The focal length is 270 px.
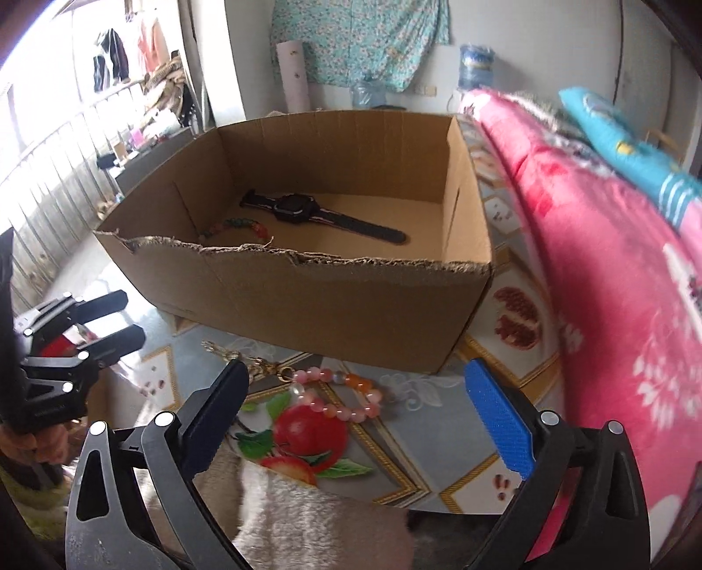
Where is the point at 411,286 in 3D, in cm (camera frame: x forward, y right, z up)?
(11.0, 2.2, 0.1)

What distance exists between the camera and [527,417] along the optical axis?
63 mm

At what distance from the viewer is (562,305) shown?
0.801ft

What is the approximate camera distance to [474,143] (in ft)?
1.453

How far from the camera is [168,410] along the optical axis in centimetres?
16.8

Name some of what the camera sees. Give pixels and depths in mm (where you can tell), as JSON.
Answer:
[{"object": "black watch", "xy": [325, 217], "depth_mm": 294}, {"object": "pink bead bracelet", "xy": [327, 374]}, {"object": "gold chain", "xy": [246, 360]}, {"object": "pink quilt", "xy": [592, 263]}, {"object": "white fluffy cloth", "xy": [316, 518], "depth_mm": 132}, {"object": "green-and-red bead bracelet", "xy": [241, 228]}]

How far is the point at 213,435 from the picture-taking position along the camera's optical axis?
69 millimetres

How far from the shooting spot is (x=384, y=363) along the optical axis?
182mm

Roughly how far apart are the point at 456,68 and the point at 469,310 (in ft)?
7.370

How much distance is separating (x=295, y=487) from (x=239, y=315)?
0.129 metres

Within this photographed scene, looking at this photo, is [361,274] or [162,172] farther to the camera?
[162,172]

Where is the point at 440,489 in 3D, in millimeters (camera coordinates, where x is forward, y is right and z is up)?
(131, 52, -129)

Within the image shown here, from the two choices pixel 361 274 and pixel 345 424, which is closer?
pixel 361 274

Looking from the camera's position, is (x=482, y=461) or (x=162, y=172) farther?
(x=162, y=172)

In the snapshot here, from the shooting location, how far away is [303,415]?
17.0 centimetres

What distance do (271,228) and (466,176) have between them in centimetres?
22.3

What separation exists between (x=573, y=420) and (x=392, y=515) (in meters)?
0.190

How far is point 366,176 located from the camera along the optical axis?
0.305 meters
